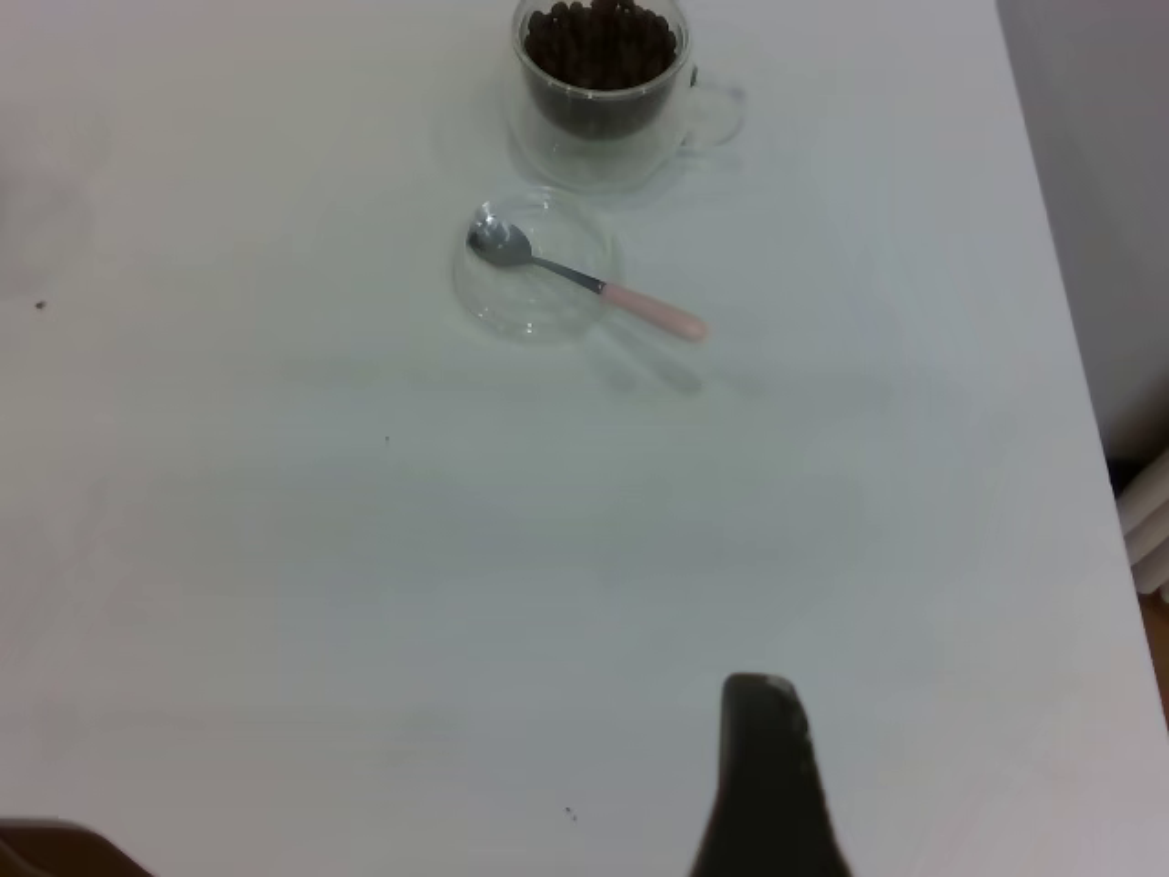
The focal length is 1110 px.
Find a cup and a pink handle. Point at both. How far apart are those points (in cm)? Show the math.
Cup: pixel (587, 137), depth ≈ 56.9 cm
Pink handle: pixel (654, 311), depth ≈ 54.7 cm
Gap across the image ≈ 9.7 cm
Depth gap = 56.9 - 54.7 = 2.2 cm
Total distance = sqrt(gap across the image^2 + depth gap^2) = sqrt(9.7^2 + 2.2^2) = 9.9 cm
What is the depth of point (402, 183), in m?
0.579
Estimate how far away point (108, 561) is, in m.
0.477
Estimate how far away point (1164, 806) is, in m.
0.449
